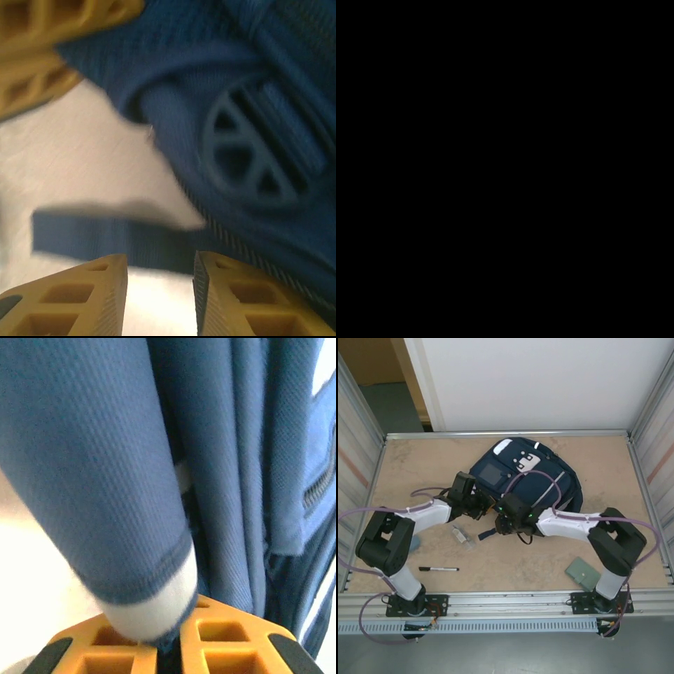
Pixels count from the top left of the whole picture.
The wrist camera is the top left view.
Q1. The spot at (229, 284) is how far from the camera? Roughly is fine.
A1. roughly 3 inches

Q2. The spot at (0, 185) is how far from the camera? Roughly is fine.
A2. roughly 7 inches

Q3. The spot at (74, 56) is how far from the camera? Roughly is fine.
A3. roughly 3 inches

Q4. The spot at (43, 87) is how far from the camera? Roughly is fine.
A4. roughly 3 inches

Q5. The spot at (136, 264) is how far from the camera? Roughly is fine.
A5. roughly 6 inches

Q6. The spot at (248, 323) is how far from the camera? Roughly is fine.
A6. roughly 2 inches

